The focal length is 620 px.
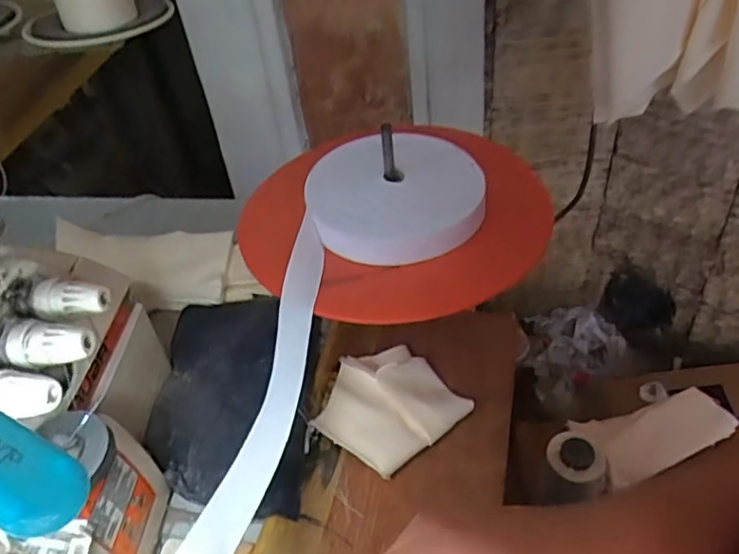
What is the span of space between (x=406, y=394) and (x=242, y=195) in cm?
63.1

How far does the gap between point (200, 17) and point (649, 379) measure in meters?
0.877

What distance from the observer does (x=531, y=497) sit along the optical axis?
0.605 meters

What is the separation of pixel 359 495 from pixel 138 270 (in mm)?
280

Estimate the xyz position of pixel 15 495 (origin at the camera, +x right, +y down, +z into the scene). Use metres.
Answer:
(-0.110, 0.068, 0.194)

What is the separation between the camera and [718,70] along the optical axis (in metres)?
0.496

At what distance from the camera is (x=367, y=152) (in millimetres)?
510

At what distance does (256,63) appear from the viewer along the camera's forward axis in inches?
34.20

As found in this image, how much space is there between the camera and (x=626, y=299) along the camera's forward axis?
112.8cm

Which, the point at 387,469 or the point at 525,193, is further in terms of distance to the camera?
the point at 525,193

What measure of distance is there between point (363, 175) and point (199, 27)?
0.504m

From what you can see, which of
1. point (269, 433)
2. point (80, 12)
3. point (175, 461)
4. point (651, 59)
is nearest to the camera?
point (269, 433)

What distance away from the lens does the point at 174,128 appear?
1.577 metres

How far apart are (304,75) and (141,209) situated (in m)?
0.332

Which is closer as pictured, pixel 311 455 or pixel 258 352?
pixel 311 455

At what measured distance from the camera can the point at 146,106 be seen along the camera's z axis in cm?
151.0

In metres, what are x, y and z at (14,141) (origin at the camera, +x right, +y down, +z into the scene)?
(-0.473, -0.180, 0.831)

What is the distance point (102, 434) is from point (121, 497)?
0.072 m

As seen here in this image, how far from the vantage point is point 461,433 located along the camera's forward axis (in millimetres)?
447

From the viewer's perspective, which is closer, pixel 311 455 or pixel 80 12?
pixel 311 455

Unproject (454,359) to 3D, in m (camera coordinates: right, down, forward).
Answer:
(0.067, 0.065, 0.486)

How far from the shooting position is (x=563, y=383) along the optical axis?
115.8cm

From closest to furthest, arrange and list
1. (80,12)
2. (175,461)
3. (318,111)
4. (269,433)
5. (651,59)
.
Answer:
1. (269,433)
2. (175,461)
3. (651,59)
4. (80,12)
5. (318,111)
